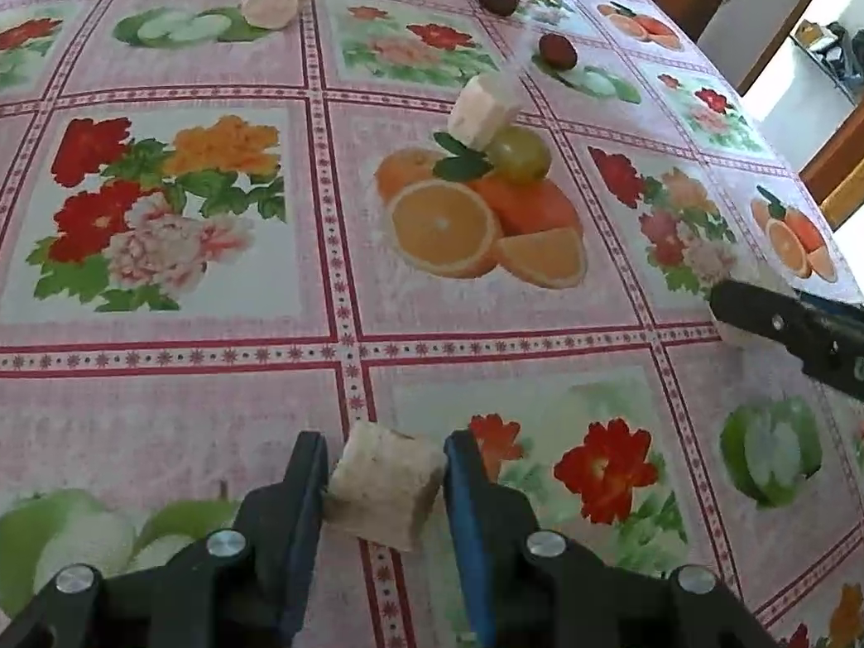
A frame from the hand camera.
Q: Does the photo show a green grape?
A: yep
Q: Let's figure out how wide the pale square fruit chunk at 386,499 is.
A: 24 mm
